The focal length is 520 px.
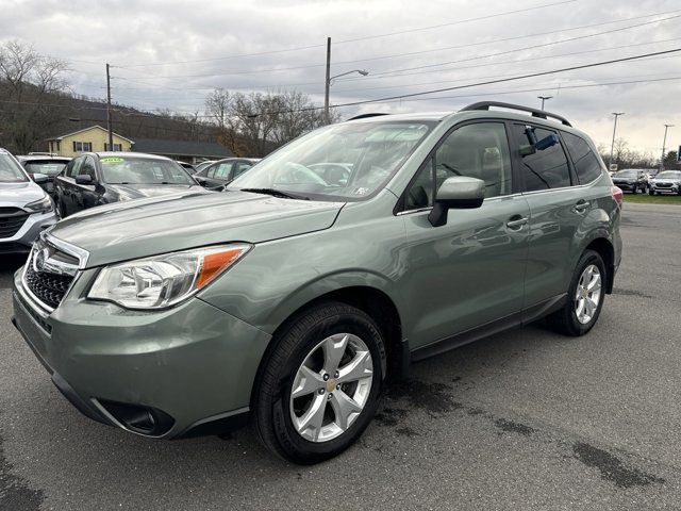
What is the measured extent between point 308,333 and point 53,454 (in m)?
1.46

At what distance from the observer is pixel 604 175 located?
466 centimetres

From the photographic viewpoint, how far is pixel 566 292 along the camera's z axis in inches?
161

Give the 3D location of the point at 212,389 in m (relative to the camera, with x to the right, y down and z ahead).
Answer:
(-0.52, 0.54, 2.07)

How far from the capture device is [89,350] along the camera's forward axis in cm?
201

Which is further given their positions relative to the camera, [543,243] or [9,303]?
[9,303]

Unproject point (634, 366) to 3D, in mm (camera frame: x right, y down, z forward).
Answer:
(2203, 833, 3865)

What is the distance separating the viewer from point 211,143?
76.6m

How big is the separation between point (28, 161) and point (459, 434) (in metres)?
14.2

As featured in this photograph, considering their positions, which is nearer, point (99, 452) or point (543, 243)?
point (99, 452)

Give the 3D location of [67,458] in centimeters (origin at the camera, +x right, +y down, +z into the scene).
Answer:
(-133, 99, 252)

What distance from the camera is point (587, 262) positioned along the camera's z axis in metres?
4.29

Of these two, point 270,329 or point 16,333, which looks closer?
point 270,329

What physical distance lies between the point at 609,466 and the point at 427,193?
5.45 ft

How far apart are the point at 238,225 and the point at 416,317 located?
3.69ft

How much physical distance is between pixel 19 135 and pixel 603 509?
6803 cm

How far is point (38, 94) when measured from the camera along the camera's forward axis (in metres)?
58.9

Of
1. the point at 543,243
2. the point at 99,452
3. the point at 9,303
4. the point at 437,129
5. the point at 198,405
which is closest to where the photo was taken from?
the point at 198,405

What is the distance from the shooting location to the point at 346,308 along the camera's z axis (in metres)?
2.45

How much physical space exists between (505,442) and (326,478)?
3.31ft

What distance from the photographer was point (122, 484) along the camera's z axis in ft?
7.65

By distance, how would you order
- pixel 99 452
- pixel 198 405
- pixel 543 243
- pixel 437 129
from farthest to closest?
pixel 543 243 → pixel 437 129 → pixel 99 452 → pixel 198 405

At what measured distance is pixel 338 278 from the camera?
7.79ft
